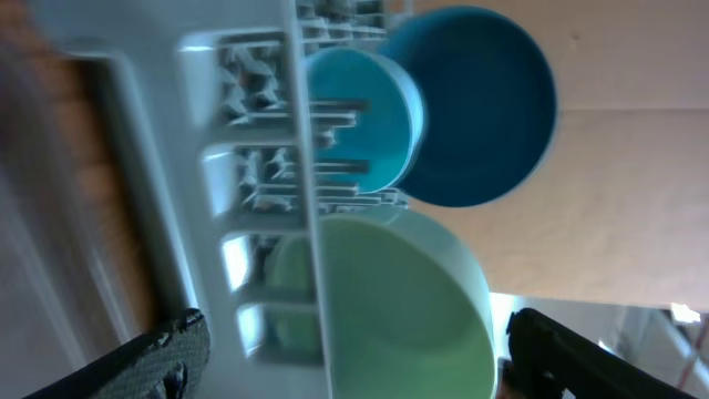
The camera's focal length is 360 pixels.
Query: Determine the left-right offset of the large blue bowl at (471, 59) from the fingertips.
Result: 4.6 inches right
Query: To have my jaws aim straight at the large blue bowl at (471, 59), which way in my camera view: up or down?
Result: Up
Query: What's the range from the camera to the large blue bowl at (471, 59)?
Result: 14.5 inches
